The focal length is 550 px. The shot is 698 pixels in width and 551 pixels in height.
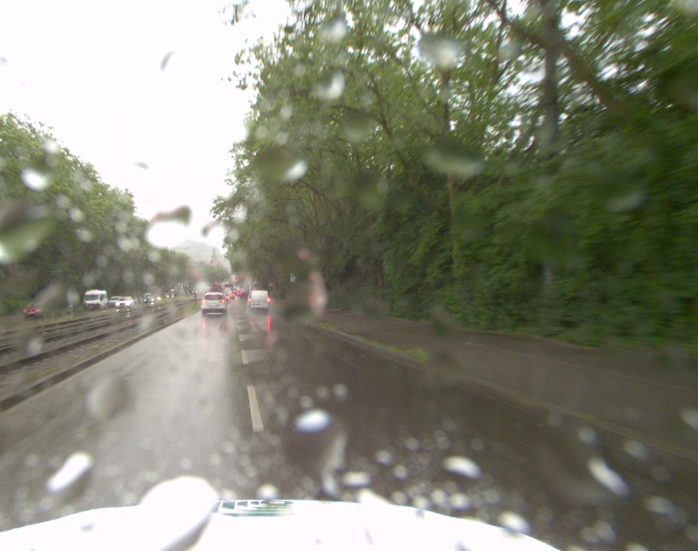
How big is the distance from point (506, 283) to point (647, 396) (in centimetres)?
1004

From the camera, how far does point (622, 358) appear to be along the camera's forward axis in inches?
432

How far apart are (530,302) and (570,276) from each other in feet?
5.53

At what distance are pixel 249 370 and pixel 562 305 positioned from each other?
27.8 ft

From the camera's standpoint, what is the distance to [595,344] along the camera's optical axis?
13.2m

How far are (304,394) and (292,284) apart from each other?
217 ft

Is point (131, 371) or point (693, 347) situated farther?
point (693, 347)

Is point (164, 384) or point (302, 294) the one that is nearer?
point (164, 384)

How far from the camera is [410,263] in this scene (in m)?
25.1

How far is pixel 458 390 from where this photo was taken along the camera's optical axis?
9213 mm

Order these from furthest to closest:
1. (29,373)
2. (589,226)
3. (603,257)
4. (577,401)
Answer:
(603,257) > (589,226) > (29,373) > (577,401)

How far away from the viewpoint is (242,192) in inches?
2017

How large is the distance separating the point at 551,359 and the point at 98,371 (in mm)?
8827

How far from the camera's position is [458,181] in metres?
22.8

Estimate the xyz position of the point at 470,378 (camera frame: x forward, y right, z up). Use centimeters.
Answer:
(945, 186, -166)

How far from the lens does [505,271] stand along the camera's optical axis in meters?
17.6

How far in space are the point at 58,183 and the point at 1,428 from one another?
154 ft

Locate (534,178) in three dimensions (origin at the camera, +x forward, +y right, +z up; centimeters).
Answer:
(1584, 466, 251)

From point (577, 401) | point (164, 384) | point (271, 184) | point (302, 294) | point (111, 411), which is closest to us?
point (111, 411)

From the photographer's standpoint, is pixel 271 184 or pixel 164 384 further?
pixel 271 184

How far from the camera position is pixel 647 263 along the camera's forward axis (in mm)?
12505

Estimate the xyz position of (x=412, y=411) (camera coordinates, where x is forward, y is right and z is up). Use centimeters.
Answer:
(722, 73, -171)

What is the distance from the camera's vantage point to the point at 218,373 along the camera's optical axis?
403 inches
